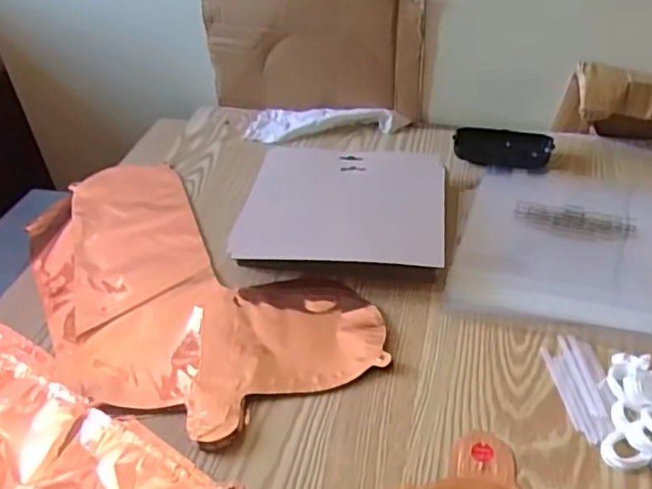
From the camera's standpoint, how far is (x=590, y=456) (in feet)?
1.41

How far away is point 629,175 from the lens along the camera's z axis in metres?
0.71

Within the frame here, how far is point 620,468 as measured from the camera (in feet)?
1.38

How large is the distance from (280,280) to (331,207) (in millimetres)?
97

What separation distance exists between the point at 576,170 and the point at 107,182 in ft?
1.80

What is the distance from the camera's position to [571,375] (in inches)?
18.97

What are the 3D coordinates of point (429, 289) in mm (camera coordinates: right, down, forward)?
(95, 41, 575)

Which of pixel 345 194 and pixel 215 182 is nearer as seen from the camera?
pixel 345 194

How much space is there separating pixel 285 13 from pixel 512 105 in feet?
1.01

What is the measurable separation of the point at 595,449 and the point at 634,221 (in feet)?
0.91

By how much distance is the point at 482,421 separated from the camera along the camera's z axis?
1.513 feet

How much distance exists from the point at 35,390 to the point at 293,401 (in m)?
0.21

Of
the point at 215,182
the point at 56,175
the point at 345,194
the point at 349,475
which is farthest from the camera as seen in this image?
the point at 56,175

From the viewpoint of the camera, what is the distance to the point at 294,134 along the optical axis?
80.9 centimetres

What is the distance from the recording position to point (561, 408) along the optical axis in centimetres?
46.3

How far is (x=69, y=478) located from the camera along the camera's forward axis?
1.438 feet

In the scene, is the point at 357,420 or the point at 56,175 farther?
the point at 56,175

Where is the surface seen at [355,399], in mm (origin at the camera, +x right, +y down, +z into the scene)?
(23, 119, 485)

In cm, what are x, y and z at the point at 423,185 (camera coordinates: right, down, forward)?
(10.3, -6.2, 65.9)

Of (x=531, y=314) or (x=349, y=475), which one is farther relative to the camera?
(x=531, y=314)

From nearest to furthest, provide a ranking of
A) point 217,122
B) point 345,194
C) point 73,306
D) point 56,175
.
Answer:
point 73,306, point 345,194, point 217,122, point 56,175

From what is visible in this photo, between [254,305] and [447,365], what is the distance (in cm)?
17.9

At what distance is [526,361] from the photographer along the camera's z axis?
0.50 metres
